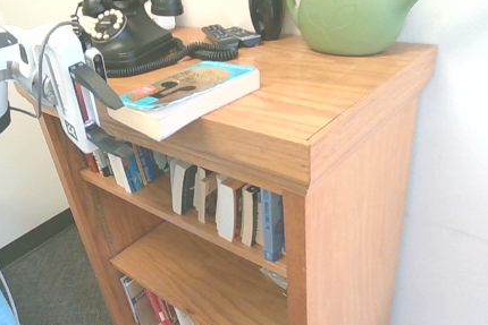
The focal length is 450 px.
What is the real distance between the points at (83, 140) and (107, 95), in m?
0.145
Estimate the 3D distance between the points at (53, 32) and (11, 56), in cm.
12.2
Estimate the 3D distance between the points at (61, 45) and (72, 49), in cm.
1.5
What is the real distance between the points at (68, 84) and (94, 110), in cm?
6.7
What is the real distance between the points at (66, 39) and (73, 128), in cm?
15.8
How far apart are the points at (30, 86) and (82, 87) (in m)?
0.121
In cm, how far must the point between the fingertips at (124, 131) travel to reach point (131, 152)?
4.1
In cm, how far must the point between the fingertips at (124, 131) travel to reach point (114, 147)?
4.7
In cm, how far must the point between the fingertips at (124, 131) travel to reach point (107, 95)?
5.5
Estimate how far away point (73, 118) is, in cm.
68.4
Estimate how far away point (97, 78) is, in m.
0.601
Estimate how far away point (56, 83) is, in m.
0.665
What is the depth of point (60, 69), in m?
0.614
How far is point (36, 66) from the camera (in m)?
0.650
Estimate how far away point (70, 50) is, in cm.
60.1
